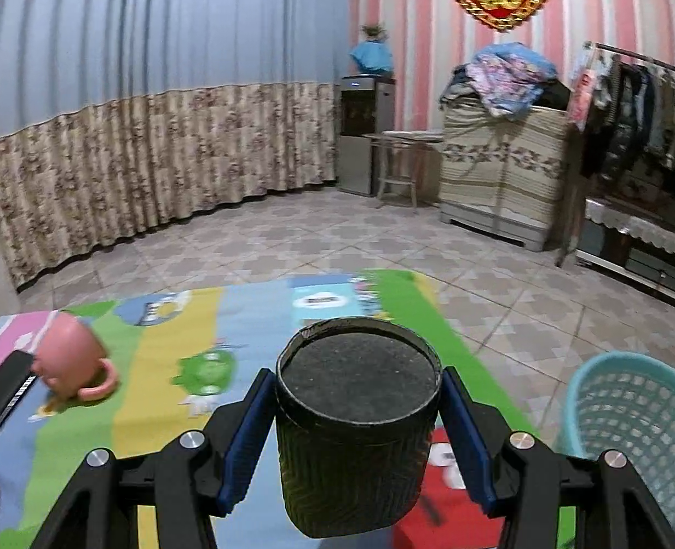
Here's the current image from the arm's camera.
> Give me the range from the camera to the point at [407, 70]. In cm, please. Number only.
239.5
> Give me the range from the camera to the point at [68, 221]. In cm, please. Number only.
162.0
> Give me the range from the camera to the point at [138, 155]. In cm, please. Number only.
181.7
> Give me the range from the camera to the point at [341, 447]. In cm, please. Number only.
8.9
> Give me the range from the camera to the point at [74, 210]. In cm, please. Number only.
162.9
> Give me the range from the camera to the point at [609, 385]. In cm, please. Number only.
28.4
